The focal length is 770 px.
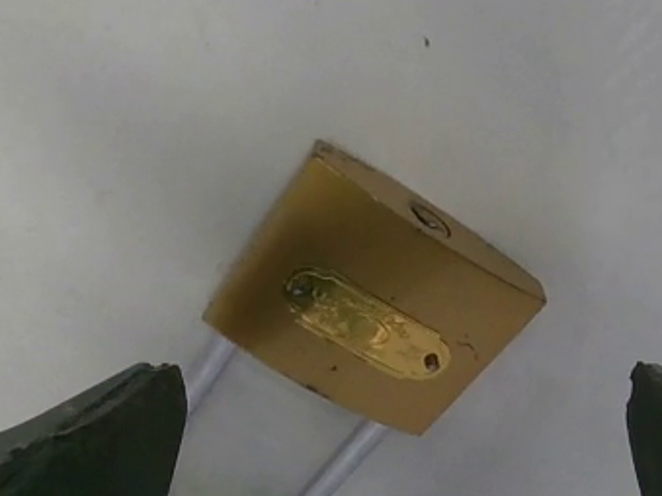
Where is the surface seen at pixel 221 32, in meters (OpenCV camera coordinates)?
(-0.020, -0.040, 0.147)

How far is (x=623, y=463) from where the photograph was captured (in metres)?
0.188

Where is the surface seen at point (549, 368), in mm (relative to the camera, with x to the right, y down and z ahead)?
(52, 28, 176)

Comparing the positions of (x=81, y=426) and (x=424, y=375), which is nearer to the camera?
(x=81, y=426)

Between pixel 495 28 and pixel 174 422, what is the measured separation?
96 mm

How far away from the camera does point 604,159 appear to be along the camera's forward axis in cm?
15.2

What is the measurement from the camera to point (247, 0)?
0.144 meters

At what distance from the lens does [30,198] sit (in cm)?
16.6

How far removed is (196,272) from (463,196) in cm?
6.1

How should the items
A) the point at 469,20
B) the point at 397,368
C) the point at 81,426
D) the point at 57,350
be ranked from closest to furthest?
the point at 81,426 → the point at 469,20 → the point at 397,368 → the point at 57,350

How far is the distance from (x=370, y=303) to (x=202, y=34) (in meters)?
0.061

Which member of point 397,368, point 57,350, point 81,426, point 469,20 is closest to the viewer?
point 81,426

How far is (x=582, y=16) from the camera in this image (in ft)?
0.458

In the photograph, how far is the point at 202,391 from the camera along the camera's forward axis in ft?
0.612

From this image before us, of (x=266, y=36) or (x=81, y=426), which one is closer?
(x=81, y=426)

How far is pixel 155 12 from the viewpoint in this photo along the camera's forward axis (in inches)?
5.76

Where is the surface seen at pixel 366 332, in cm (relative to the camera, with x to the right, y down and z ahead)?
(0.8, 1.8, 15.9)

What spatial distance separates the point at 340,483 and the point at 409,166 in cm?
9.0

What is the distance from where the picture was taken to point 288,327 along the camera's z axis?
159mm

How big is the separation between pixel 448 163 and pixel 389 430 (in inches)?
2.82

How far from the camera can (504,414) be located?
0.602 feet

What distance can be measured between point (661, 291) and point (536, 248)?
3.1 centimetres

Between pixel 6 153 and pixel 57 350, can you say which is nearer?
pixel 6 153
